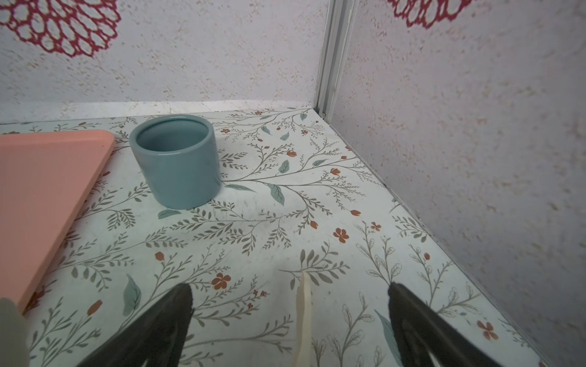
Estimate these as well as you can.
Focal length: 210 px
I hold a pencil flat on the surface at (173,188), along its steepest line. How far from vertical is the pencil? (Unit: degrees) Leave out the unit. 4
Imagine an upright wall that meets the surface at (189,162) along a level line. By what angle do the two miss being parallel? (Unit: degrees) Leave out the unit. 1
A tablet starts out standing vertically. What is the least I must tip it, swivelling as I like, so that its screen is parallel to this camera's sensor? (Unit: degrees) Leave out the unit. 41
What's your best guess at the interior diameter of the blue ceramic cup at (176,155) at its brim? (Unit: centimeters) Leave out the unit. 7
